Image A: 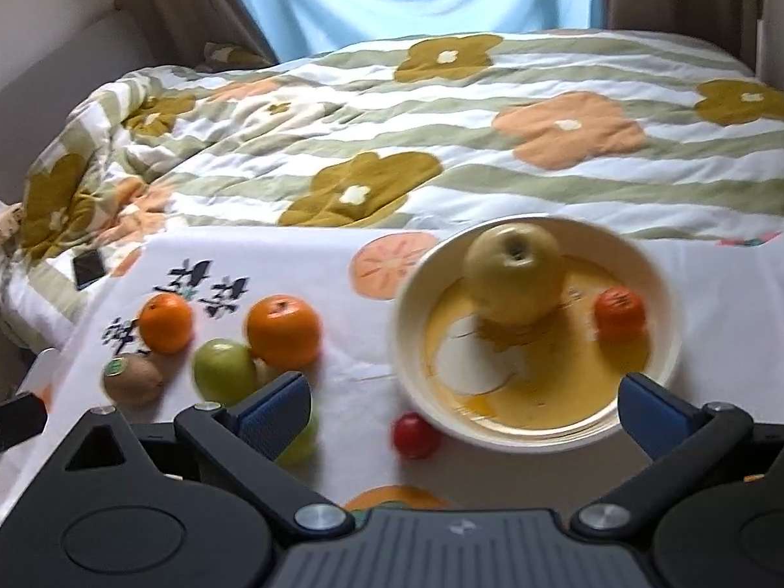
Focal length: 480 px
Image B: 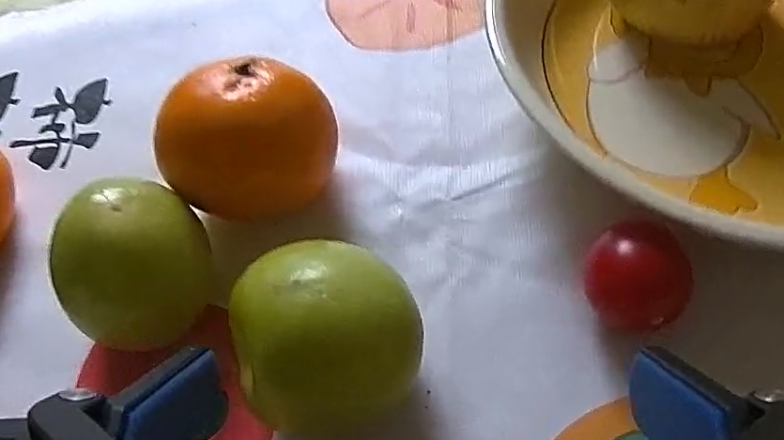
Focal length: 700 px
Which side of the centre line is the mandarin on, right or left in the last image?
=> left
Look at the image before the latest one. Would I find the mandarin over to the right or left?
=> right
